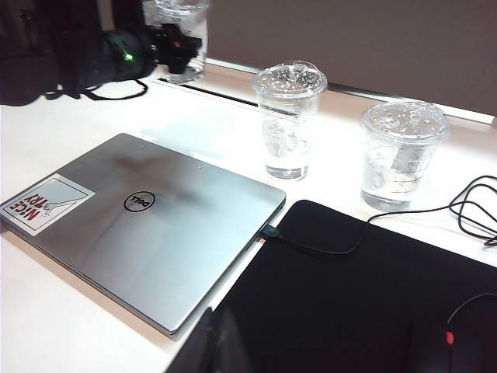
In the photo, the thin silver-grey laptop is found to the left of the gripper.
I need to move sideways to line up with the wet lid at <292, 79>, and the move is 2.0 inches right.
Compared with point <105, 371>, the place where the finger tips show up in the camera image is higher.
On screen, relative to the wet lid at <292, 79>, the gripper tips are lower.
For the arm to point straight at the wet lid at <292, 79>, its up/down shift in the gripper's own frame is 1.5 inches down.
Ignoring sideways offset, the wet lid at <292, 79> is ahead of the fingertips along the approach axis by 15.4 inches.
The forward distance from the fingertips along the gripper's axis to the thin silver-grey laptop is 11.1 inches.
